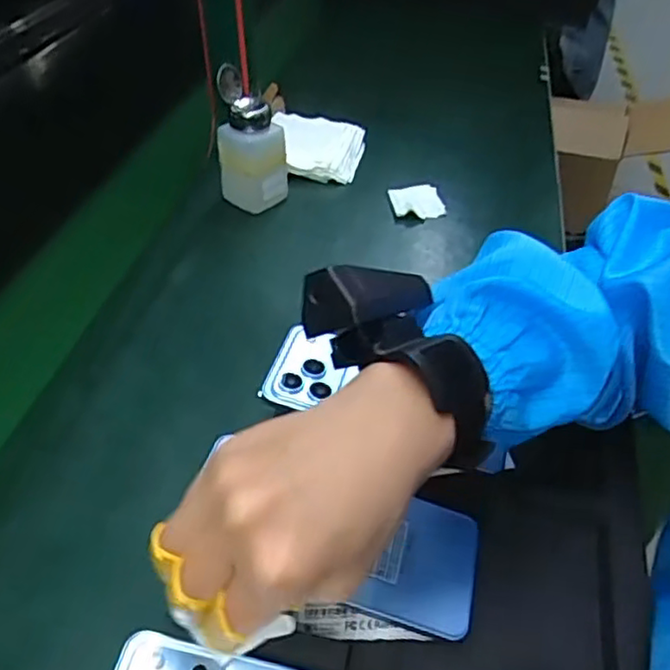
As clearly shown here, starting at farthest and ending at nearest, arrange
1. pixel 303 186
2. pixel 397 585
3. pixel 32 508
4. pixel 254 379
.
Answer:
pixel 303 186, pixel 254 379, pixel 32 508, pixel 397 585

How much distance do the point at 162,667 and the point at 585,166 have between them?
1.498 metres

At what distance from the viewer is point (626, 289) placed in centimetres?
31.9

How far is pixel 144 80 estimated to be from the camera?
1.647 metres

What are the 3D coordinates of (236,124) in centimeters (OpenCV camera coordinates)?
(-9.2, -19.5, 61.5)

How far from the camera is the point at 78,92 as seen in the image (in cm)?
149.9

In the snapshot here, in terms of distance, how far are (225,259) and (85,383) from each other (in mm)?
186

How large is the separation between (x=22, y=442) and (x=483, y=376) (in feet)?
1.056

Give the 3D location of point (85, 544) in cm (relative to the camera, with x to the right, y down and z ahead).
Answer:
(-15.2, 12.7, 39.6)

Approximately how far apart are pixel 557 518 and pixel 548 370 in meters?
0.110

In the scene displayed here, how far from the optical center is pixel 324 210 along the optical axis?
0.676 meters

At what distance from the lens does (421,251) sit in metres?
0.617

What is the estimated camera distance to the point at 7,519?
40.2cm

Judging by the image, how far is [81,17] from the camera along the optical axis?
5.011ft

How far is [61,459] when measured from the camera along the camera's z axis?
1.435 ft

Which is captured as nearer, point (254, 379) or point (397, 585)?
point (397, 585)

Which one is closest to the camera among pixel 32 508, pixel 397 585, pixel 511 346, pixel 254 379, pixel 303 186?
pixel 511 346

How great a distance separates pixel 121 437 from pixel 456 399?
0.893ft

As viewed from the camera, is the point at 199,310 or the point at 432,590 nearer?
the point at 432,590

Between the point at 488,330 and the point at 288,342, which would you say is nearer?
the point at 488,330

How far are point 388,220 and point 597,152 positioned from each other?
1.065 metres

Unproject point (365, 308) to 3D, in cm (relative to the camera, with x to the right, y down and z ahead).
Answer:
(1.4, -1.2, 29.0)

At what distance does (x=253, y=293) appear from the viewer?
1.922 ft
